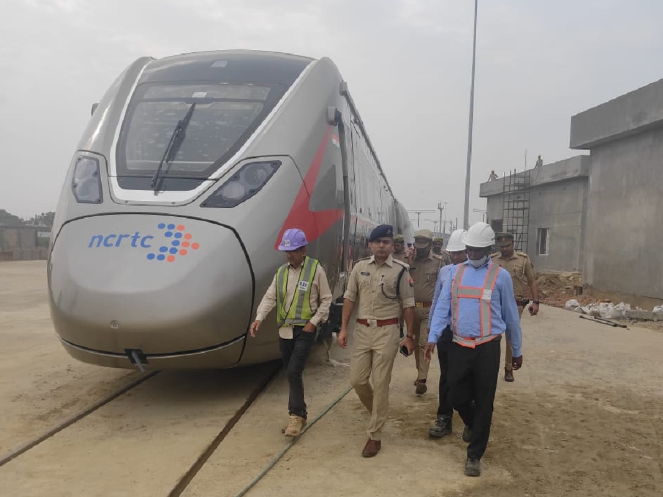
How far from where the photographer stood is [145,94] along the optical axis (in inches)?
237

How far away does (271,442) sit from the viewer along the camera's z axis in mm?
4365

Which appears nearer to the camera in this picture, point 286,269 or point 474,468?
point 474,468

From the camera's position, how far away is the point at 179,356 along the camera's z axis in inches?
182

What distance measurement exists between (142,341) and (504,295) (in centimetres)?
273

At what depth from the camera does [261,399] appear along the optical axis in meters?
5.52

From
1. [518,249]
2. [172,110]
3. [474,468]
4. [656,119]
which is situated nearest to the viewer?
[474,468]

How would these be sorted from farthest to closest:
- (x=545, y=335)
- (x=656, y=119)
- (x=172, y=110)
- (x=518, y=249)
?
(x=518, y=249) → (x=656, y=119) → (x=545, y=335) → (x=172, y=110)

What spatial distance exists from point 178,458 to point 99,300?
4.39ft

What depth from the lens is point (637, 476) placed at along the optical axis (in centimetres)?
383

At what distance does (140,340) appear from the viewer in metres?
4.47

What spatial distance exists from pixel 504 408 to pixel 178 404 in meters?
3.05

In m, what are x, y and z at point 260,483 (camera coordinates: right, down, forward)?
(-0.45, 1.48, 3.65)

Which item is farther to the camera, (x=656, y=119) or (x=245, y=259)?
(x=656, y=119)

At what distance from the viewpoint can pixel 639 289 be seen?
1378 centimetres

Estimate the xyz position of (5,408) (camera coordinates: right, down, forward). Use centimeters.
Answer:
(-292, 143, 525)

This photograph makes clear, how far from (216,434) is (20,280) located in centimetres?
2037

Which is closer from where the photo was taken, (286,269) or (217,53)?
(286,269)

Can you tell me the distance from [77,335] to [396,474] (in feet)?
8.84

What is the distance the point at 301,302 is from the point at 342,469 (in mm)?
1273

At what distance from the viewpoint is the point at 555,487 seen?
12.0 ft

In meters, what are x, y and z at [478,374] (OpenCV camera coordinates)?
(1.00, 0.86, 3.91)

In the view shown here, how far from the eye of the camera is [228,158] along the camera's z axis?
17.2ft
